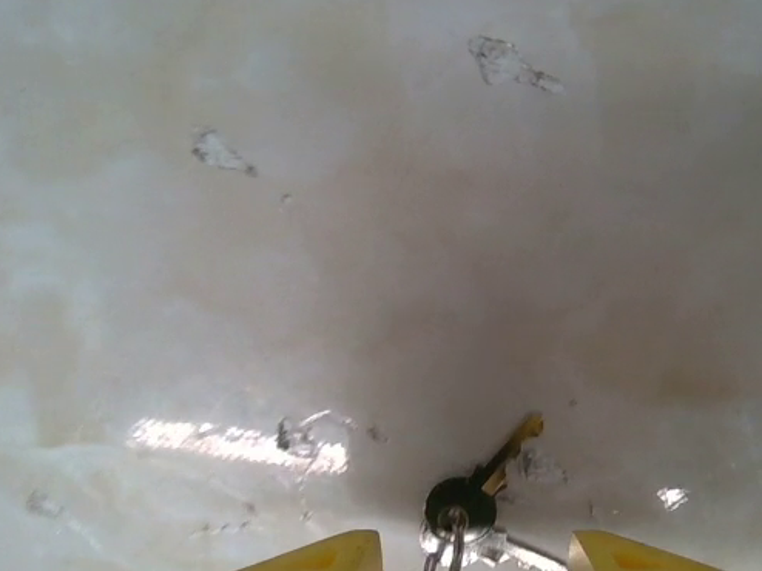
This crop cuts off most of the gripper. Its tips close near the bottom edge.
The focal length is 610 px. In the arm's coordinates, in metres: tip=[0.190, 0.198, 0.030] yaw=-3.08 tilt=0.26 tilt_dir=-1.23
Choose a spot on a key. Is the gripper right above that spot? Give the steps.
Key: at (480, 488)
Going straight down, the gripper lands at: (483, 496)
Offset right in the image ≈ -0.001 m
Offset up in the image ≈ 0.001 m
Image right, in the arm's axes = (cos(yaw), sin(yaw)) = (cos(-3.08), sin(-3.08)) = (-0.998, -0.062)
Image up, in the arm's axes = (-sin(yaw), cos(yaw)) = (0.062, -0.998)
Move = offset right × image right + offset up × image up = -0.001 × (-0.998, -0.062) + 0.001 × (0.062, -0.998) = (0.001, -0.001) m
Goal = tip + move = (0.190, 0.198) + (0.001, -0.001) = (0.191, 0.197) m
Length of the move = √(0.001² + (-0.001)²) = 0.001 m
Lined up (within 0.02 m)? 0.001 < 0.02, so yes
